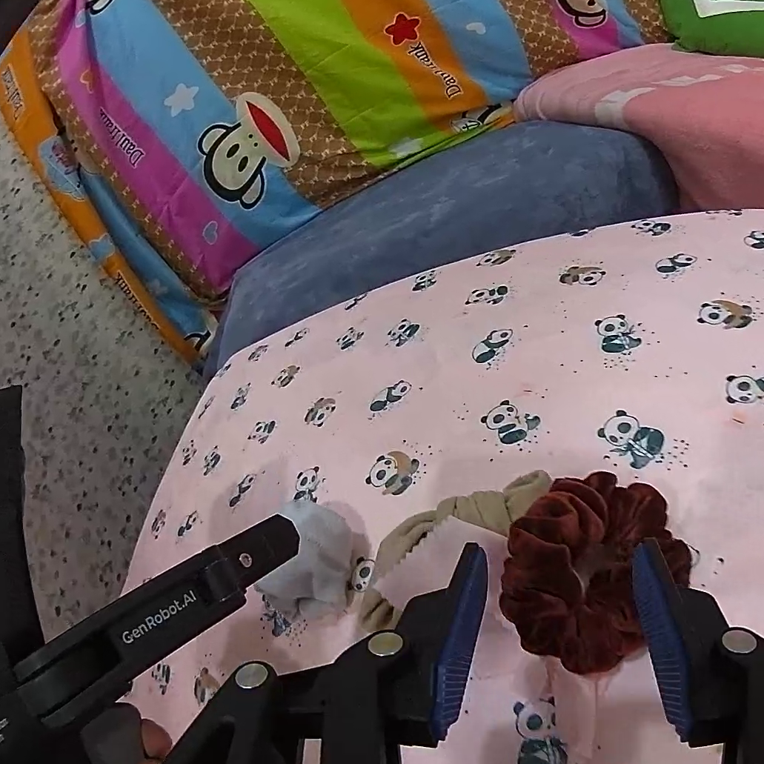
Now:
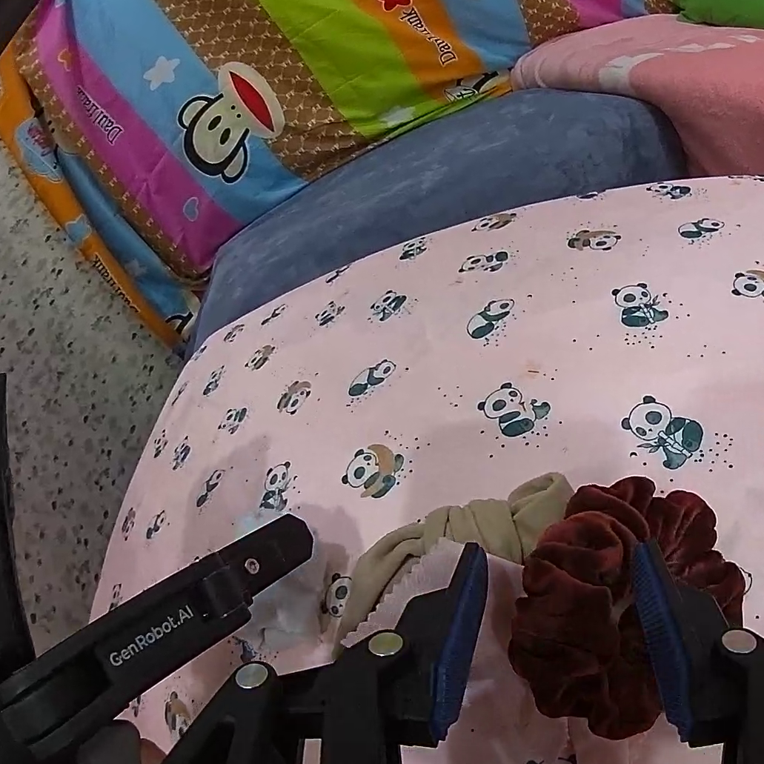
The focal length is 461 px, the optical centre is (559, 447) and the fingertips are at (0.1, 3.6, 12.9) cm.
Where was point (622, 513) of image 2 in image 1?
[585, 495]
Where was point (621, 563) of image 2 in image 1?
[577, 529]
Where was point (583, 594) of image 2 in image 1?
[548, 551]
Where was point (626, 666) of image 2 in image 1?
[589, 611]
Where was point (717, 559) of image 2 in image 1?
[667, 536]
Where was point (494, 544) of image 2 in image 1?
[490, 523]
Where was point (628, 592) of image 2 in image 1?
[588, 556]
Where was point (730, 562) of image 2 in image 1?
[678, 540]
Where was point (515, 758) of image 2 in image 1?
[504, 700]
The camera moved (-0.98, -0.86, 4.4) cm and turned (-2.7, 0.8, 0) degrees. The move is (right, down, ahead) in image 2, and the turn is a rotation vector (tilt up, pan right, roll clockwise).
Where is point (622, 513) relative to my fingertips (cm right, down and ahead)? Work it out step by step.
In image 1: (585, 495)
Lens distortion: small
Corrected for the turn = (585, 495) rotated by (2.7, -0.8, 0) degrees = (578, 473)
Disparity in x = 578 - 622 = -44 px
Pixels from centre = 578 - 559 = 19 px
Depth = (focal length * move right - pixels from centre * move ahead) / disparity = (461 * (-0.98) - 19 * 4.4) / (-44) = (-451.78 - 83.6) / (-44) = -535.38 / (-44) = 12.2 cm
Right of the camera = (x - centre x) * depth / focal length = (622 - 559) * 12.2 / 461 = 1.7 cm
Down from the camera = (y - centre y) * depth / focal length = (513 - 447) * 12.2 / 461 = 1.7 cm
From the fingertips = (right, down, depth) - fingertips = (1.7, 1.7, 12.2) - (0.1, 3.6, 12.9) = (1.6, -1.9, -0.7) cm
Would the fingertips close on that exact spot? no
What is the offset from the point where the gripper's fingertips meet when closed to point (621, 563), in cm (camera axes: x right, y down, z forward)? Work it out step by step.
In image 1: (577, 529)
Lens distortion: small
Corrected for the turn = (577, 529) rotated by (2.7, -0.8, 0) degrees = (570, 507)
Disparity in y = 507 - 563 = -56 px
Pixels from centre = 507 - 447 = 60 px
Depth = (focal length * move down - pixels from centre * move ahead) / disparity = (461 * (-0.86) - 60 * 4.4) / (-56) = (-396.46 - 264) / (-56) = -660.46 / (-56) = 11.8 cm
Right of the camera = (x - centre x) * depth / focal length = (621 - 559) * 11.8 / 461 = 1.6 cm
Down from the camera = (y - centre y) * depth / focal length = (563 - 447) * 11.8 / 461 = 3.0 cm
From the fingertips = (right, down, depth) - fingertips = (1.6, 3.0, 11.8) - (0.1, 3.6, 12.9) = (1.5, -0.6, -1.1) cm
Would the fingertips close on that exact spot? yes
